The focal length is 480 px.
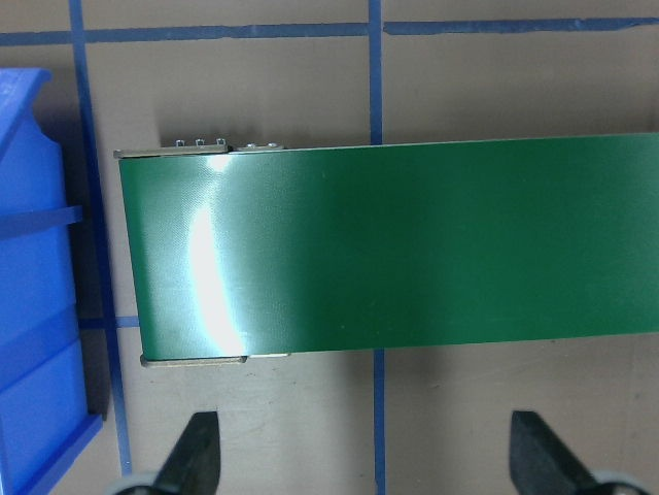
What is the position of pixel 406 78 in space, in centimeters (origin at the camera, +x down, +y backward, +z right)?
(-14.1, -39.6, 6.1)

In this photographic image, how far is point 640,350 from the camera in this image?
1.453 feet

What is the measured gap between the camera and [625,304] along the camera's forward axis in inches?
14.21

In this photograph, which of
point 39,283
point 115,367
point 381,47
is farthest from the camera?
point 115,367

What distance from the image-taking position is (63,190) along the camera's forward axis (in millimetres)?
394

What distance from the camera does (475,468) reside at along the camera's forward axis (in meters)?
0.460

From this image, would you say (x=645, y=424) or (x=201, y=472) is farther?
(x=645, y=424)

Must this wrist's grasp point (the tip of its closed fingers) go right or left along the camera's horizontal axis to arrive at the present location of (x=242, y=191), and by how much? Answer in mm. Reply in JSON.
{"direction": "left", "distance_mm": 76}

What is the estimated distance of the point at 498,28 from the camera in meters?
0.391

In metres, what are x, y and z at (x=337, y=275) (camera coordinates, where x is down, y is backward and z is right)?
(0.019, -0.352, 0.004)

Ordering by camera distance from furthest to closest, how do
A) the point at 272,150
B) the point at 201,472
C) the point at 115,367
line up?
the point at 115,367, the point at 272,150, the point at 201,472

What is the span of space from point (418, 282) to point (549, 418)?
0.719ft

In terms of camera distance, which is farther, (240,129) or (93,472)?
(93,472)

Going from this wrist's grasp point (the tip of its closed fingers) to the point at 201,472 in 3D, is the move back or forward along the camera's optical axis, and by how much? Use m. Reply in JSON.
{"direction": "back", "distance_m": 0.035}

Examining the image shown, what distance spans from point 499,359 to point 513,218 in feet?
0.514

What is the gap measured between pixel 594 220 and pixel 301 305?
0.738 feet

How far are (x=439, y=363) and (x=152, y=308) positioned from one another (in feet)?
0.834

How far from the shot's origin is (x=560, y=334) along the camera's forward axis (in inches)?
14.31

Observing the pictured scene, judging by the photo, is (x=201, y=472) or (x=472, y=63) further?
(x=472, y=63)

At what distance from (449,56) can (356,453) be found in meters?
0.365

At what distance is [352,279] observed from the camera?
35.3 centimetres

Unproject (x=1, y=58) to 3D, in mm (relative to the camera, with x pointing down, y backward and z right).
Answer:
(-155, -385, -268)

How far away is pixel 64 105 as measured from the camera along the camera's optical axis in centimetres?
39.2

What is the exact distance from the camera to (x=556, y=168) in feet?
1.121

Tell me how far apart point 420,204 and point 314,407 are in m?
0.220

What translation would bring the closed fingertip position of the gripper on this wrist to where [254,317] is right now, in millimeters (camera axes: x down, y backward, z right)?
(-7, -195, -70)

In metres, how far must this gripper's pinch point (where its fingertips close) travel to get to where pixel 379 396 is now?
0.296
